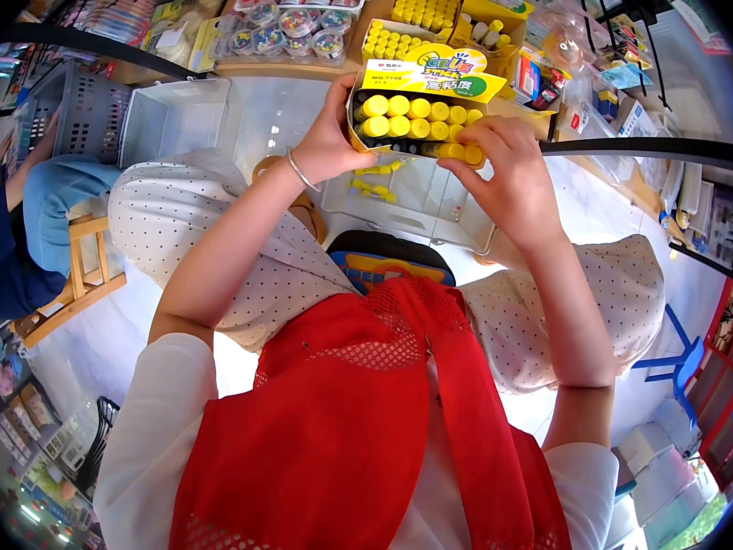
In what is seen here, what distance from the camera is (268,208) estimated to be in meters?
0.280

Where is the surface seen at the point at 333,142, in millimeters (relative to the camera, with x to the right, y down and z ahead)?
(-32, -130, 256)

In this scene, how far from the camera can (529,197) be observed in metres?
0.196

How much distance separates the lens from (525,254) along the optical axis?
8.94 inches

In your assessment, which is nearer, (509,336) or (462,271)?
(509,336)

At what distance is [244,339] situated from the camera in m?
0.375

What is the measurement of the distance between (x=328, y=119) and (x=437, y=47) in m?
0.136

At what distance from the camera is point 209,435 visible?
0.157 metres

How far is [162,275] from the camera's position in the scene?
0.968 feet

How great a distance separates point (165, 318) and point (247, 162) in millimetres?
506

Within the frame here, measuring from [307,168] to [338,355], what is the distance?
0.632 ft

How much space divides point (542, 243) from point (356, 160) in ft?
0.639

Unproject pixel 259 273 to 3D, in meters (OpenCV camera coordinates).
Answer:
(-0.144, -0.002, 0.362)

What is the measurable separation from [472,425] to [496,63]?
2.108 feet

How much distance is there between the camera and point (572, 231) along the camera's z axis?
2.196ft

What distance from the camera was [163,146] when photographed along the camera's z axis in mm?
610

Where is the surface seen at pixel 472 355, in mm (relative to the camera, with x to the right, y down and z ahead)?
(89, 68, 221)

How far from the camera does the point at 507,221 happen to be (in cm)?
21.8

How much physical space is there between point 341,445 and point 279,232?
317mm
